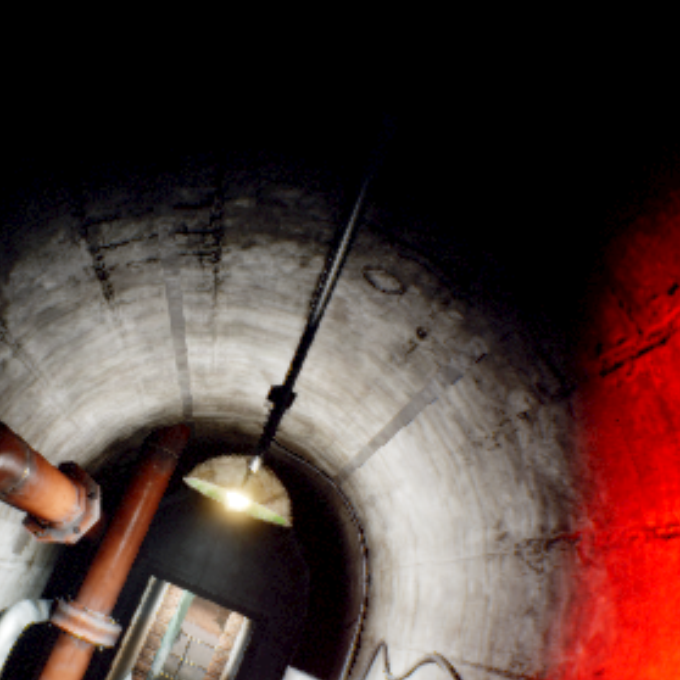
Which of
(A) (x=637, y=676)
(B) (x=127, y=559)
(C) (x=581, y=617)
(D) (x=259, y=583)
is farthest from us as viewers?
(D) (x=259, y=583)

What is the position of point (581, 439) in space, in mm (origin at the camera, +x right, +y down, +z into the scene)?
(491, 225, 1769)

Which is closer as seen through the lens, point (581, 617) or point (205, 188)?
point (581, 617)

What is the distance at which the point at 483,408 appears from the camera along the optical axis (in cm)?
217

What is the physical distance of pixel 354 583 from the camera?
433 cm

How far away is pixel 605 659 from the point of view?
5.25ft

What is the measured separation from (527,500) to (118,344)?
4.78 feet

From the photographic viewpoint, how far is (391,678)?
2974 mm

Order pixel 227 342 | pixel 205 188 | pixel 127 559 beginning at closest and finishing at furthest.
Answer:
pixel 205 188
pixel 227 342
pixel 127 559

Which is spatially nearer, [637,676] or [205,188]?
[637,676]

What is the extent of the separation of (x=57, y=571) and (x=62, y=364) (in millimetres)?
2308

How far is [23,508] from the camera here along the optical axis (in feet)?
8.67

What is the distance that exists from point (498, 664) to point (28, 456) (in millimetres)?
1507

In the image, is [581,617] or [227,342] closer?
[581,617]

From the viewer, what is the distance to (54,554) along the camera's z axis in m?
4.07

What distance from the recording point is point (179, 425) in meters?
4.13

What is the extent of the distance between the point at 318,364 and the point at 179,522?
4729 millimetres

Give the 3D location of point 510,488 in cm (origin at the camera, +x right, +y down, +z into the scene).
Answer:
(43, 41, 216)

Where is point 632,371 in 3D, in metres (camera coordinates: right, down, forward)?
(0.51, 0.07, 1.55)

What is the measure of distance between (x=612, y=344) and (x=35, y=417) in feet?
6.46

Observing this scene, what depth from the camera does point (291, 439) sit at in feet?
13.5

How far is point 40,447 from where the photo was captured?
2.93 meters

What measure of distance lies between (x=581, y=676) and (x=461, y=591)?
35.0 inches
